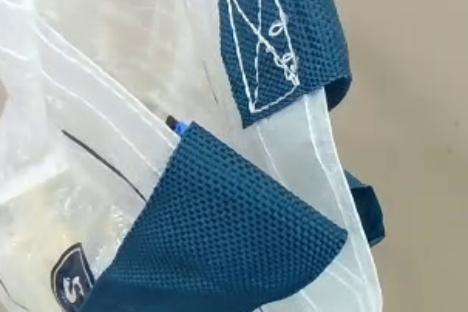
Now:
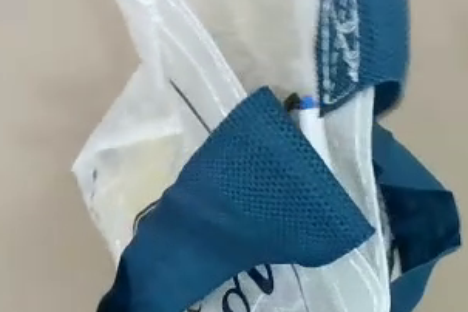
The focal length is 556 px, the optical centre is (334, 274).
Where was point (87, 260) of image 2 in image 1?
out of view
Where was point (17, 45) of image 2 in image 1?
out of view
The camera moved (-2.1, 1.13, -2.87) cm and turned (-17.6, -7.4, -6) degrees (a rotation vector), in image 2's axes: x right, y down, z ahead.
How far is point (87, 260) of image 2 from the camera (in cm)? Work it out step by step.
Match in image 1: out of view, so can't triangulate
Estimated depth ≈ 39.1 cm
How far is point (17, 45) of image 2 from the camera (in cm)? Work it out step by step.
Match in image 1: out of view, so can't triangulate
Estimated depth ≈ 33.2 cm
